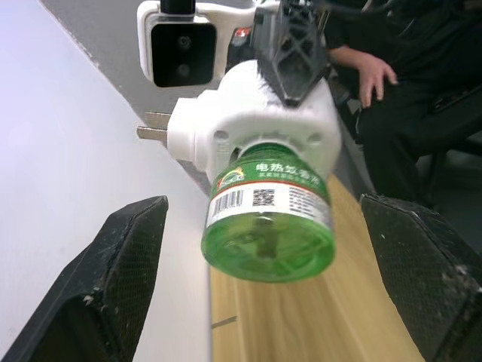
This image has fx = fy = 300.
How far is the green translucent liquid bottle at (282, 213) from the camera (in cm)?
9.1
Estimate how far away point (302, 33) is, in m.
0.125
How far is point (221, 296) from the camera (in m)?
0.514
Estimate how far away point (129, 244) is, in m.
0.070
